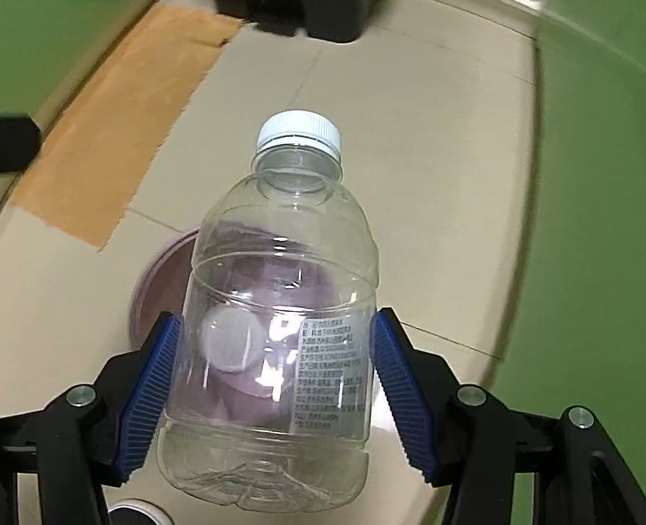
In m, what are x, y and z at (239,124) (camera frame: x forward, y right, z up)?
(0.674, -0.149, 0.247)

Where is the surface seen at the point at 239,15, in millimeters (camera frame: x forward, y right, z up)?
(755, -175, 553)

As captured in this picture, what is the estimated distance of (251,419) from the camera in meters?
0.096

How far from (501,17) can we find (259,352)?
1026mm

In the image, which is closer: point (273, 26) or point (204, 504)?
point (204, 504)

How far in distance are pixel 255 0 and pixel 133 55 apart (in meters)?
0.304

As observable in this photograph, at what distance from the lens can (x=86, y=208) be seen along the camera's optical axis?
61.6 cm

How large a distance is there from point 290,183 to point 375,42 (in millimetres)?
771

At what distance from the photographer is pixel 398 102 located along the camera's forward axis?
69.9 centimetres

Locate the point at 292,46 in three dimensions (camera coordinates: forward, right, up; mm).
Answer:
(739, -54, 448)

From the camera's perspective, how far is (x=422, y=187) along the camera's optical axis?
0.646 metres

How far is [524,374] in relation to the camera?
42.9 cm

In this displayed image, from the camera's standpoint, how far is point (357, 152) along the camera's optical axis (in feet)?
2.174

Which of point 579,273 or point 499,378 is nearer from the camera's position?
point 579,273

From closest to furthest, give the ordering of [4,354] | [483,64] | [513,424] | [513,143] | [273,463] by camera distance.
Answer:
[513,424] < [273,463] < [4,354] < [513,143] < [483,64]

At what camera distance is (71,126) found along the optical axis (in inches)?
26.31

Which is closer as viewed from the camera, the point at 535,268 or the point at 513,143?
the point at 535,268

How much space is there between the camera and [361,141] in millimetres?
669

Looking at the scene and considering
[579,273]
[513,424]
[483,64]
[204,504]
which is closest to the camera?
[513,424]

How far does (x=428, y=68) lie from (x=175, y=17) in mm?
601

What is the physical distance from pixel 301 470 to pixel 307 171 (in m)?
0.094

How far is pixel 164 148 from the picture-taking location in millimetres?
657

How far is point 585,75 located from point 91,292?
85.5cm
